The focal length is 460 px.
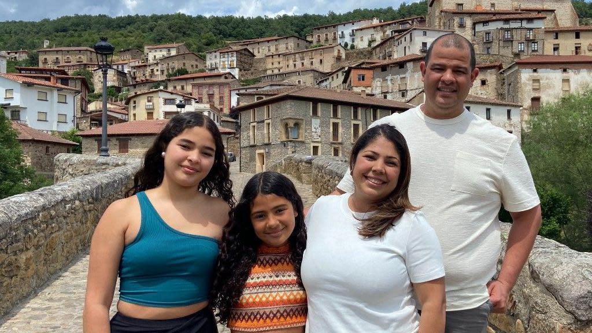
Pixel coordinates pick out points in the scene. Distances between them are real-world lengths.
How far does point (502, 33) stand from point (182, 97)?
136 feet

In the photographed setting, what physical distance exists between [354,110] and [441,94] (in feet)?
111

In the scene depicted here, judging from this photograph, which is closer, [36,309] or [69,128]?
[36,309]

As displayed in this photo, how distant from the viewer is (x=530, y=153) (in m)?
25.0

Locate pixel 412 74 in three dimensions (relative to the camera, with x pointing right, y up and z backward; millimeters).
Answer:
(12762, 10102, -50438)

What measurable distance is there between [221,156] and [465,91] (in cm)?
123

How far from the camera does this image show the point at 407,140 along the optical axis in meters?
2.24

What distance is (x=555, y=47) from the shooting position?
61.0m

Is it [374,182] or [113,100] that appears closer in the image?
[374,182]

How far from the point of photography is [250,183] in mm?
2131

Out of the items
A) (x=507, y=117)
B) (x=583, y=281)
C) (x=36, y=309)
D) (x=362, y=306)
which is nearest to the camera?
(x=362, y=306)

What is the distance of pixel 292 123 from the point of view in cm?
3334

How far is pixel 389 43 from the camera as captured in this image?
225 ft

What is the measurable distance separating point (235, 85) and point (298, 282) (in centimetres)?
7018

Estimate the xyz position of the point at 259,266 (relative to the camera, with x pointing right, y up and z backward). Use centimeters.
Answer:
(-16, -45, -207)

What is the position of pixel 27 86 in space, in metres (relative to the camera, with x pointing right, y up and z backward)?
(-28.07, 8.37, -48.12)

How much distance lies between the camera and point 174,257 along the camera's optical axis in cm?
187

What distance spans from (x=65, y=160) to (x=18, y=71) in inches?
2882

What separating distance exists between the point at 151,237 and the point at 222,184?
577 mm

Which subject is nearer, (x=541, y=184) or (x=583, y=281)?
(x=583, y=281)

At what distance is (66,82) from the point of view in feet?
203

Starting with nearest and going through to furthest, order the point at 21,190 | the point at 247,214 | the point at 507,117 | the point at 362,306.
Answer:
the point at 362,306, the point at 247,214, the point at 21,190, the point at 507,117

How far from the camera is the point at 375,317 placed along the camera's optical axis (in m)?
1.76
